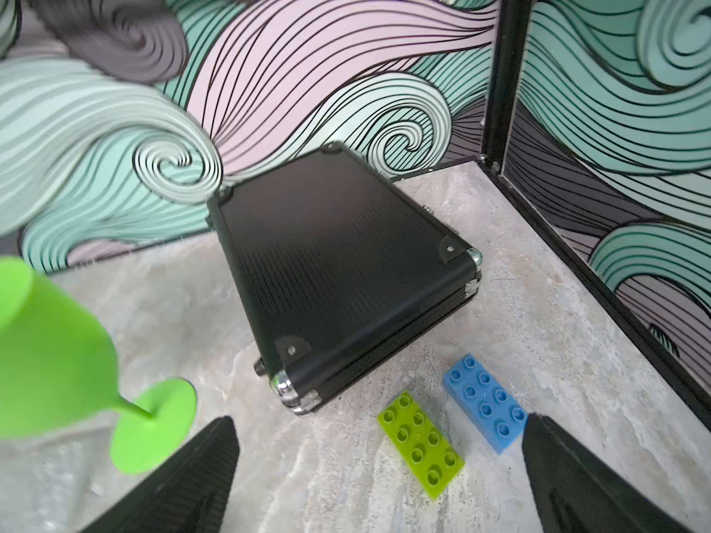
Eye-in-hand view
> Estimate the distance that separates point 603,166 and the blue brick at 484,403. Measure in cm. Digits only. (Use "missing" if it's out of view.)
28.6
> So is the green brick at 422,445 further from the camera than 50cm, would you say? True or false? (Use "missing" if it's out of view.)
False
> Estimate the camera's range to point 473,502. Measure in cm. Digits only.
20.7
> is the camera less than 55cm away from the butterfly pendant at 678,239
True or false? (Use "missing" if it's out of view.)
missing
